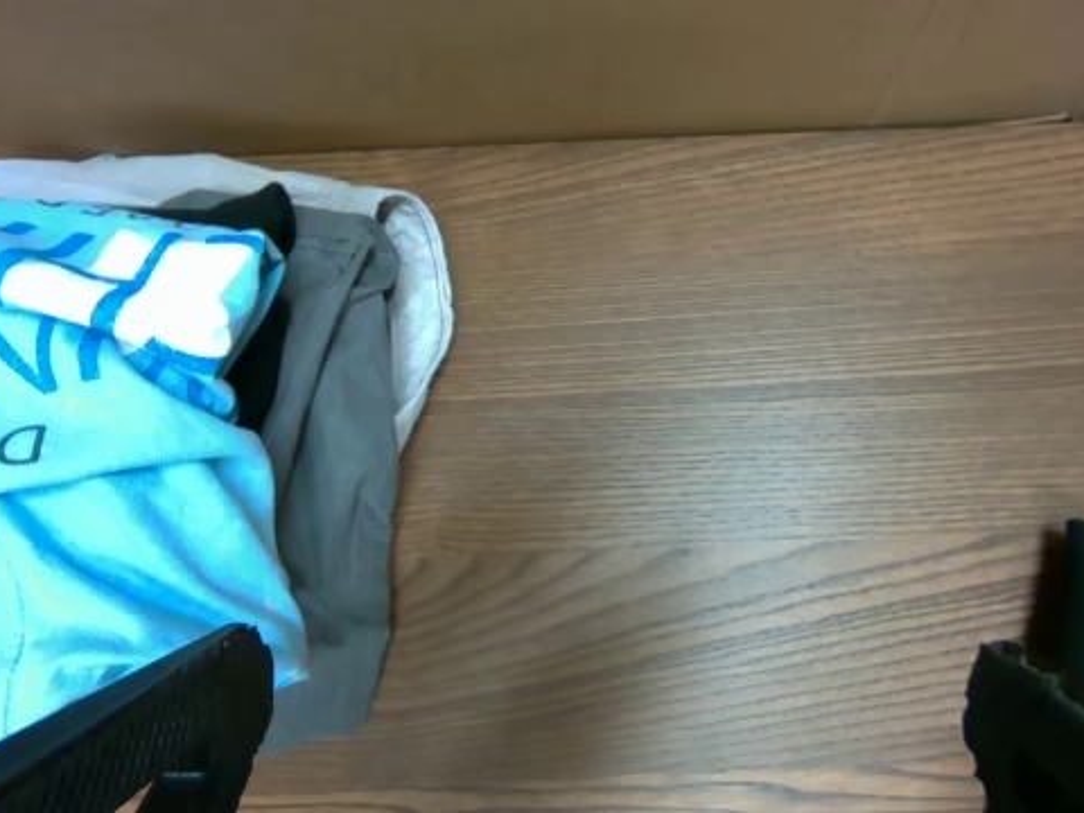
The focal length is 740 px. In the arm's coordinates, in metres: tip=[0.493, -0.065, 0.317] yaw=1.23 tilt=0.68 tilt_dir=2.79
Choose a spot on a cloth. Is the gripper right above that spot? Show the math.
Cloth: pixel (127, 181)
Going straight down, the gripper lands at: (609, 597)
Error right in the picture ≈ -0.262 m
Error up in the picture ≈ 0.213 m
Picture right, in the arm's axes = (cos(yaw), sin(yaw)) = (cos(1.23), sin(1.23)) = (0.334, 0.942)
Picture up, in the arm's axes = (-sin(yaw), cos(yaw)) = (-0.942, 0.334)
Move = error right * picture right + error up * picture up = -0.262 * (0.334, 0.942) + 0.213 * (-0.942, 0.334) = (-0.288, -0.176) m
New position = tip + move = (0.493, -0.065) + (-0.288, -0.176) = (0.205, -0.241) m
Distance to move = sqrt((-0.288)^2 + (-0.176)^2) = 0.338 m
Lined up (within 0.02 m)? 0.338 >= 0.02, so no
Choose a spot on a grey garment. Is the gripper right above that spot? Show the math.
Grey garment: pixel (328, 432)
Going straight down, the gripper lands at: (609, 597)
Error right in the picture ≈ -0.131 m
Error up in the picture ≈ 0.074 m
Picture right, in the arm's axes = (cos(yaw), sin(yaw)) = (cos(1.23), sin(1.23)) = (0.334, 0.942)
Picture up, in the arm's axes = (-sin(yaw), cos(yaw)) = (-0.942, 0.334)
Move = error right * picture right + error up * picture up = -0.131 * (0.334, 0.942) + 0.074 * (-0.942, 0.334) = (-0.113, -0.099) m
New position = tip + move = (0.493, -0.065) + (-0.113, -0.099) = (0.380, -0.164) m
Distance to move = sqrt((-0.113)^2 + (-0.099)^2) = 0.150 m
Lined up (within 0.02 m)? 0.150 >= 0.02, so no
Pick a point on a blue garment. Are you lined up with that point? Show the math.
Blue garment: pixel (86, 486)
Going straight down, the gripper lands at: (609, 597)
Error right in the picture ≈ -0.172 m
Error up in the picture ≈ 0.037 m
Picture right, in the arm's axes = (cos(yaw), sin(yaw)) = (cos(1.23), sin(1.23)) = (0.334, 0.942)
Picture up, in the arm's axes = (-sin(yaw), cos(yaw)) = (-0.942, 0.334)
Move = error right * picture right + error up * picture up = -0.172 * (0.334, 0.942) + 0.037 * (-0.942, 0.334) = (-0.092, -0.150) m
New position = tip + move = (0.493, -0.065) + (-0.092, -0.150) = (0.401, -0.215) m
Distance to move = sqrt((-0.092)^2 + (-0.150)^2) = 0.176 m
Lined up (within 0.02 m)? 0.176 >= 0.02, so no
